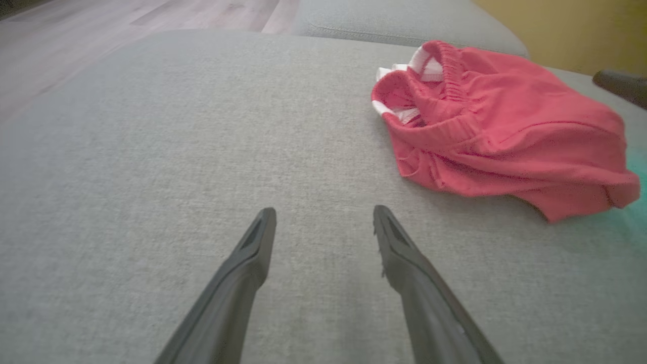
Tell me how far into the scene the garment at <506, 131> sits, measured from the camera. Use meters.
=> 0.151
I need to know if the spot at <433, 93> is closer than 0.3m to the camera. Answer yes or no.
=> yes
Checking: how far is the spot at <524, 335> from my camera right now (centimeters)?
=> 11.9
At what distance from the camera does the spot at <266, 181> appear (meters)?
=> 0.159
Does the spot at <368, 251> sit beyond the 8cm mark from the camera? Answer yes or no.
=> yes
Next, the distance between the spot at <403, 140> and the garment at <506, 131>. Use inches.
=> 2.5
